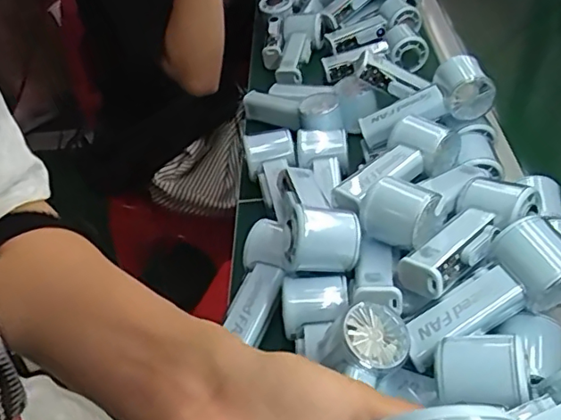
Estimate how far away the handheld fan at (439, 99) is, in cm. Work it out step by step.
Edge pixels: (371, 148), (483, 72)
Physical size: about 15.7 cm
Apparent size = sqrt((483 - 371)^2 + (148 - 72)^2) = 135 px
Focal length: about 550 px
Distance from the camera = focal length * physical size / apparent size = 550 * 15.7 / 135 = 64.0 cm
